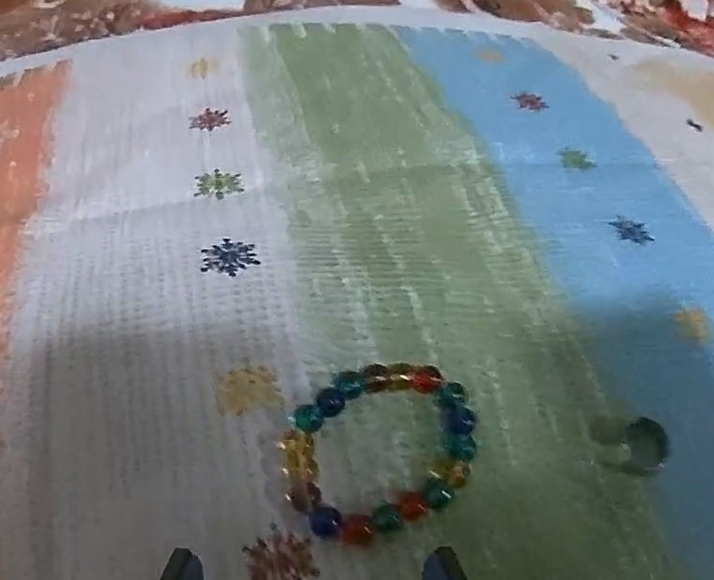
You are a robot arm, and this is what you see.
striped cloth (x, y): <131, 329>
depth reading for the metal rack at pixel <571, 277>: not in this picture
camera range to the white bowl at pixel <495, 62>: can't see any white bowl
